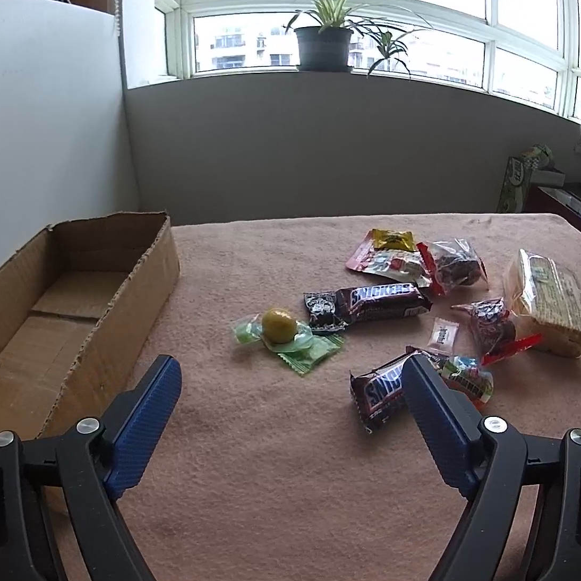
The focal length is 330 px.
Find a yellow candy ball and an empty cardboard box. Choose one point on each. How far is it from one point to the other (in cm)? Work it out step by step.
Yellow candy ball: pixel (279, 324), depth ≈ 23.9 cm
Empty cardboard box: pixel (49, 319), depth ≈ 24.7 cm
Difference across the image ≈ 22.3 cm
Depth difference = 24.7 - 23.9 = 0.8 cm
Distance = √(difference across the image² + depth difference²) = √(22.3² + 0.8²) = 22.3 cm
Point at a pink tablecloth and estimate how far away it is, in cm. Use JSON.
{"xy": [276, 473], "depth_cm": 15.4}
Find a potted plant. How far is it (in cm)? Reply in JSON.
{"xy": [325, 41], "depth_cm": 63.3}
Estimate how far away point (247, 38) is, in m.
1.21
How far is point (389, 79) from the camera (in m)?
0.69
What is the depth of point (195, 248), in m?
0.35
